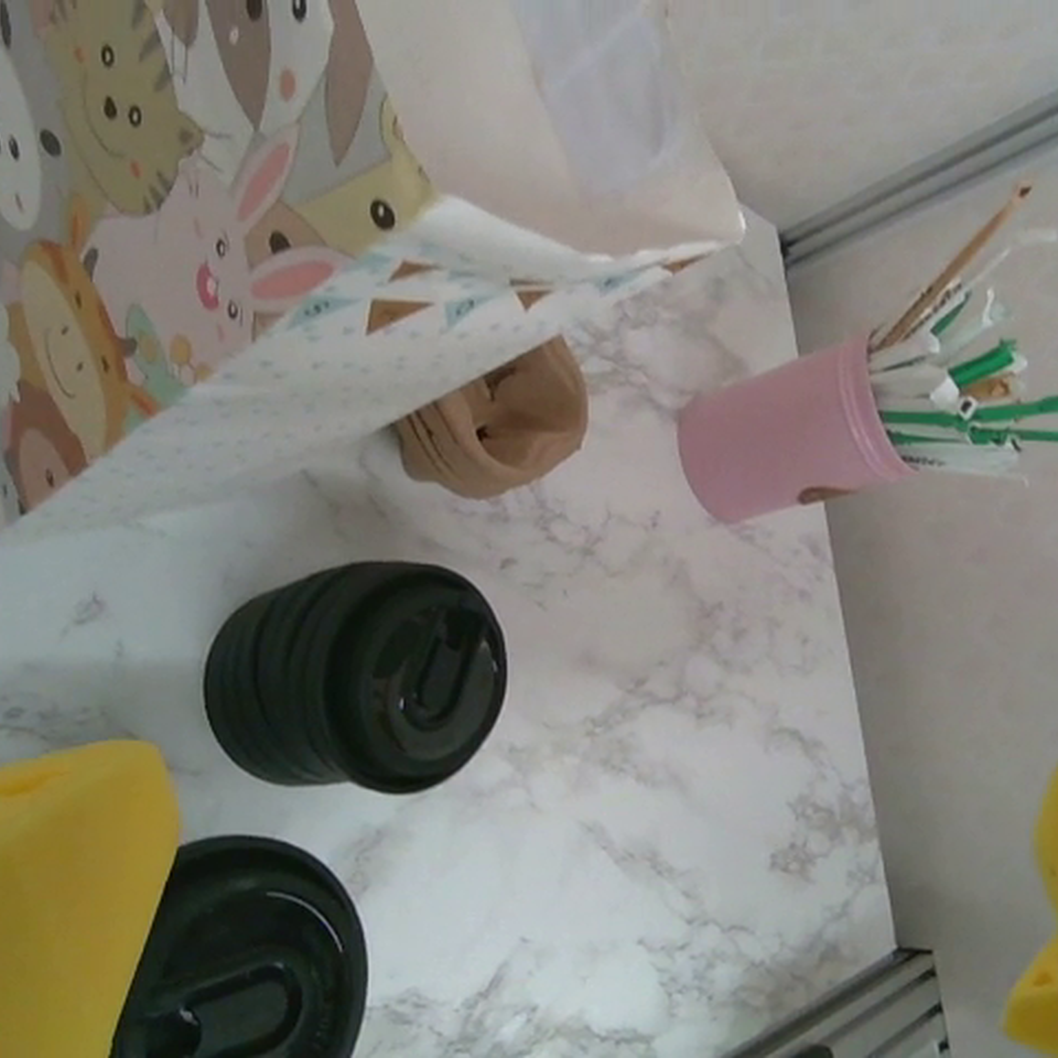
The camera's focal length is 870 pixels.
Question: Determine if the black lid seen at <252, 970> sits right or left of the pink container seen at <790, 435> in the picture.
Answer: left

Question: Compared with the pink container seen at <790, 435>, is the black lid down or up in the picture?
Answer: down

Question: Quick check: is the pink container seen at <790, 435> more than 4.9cm wide?
Answer: yes

Question: How does the pink container seen at <790, 435> compare with the black lid in distance from the camera? Answer closer or farther.
Answer: farther

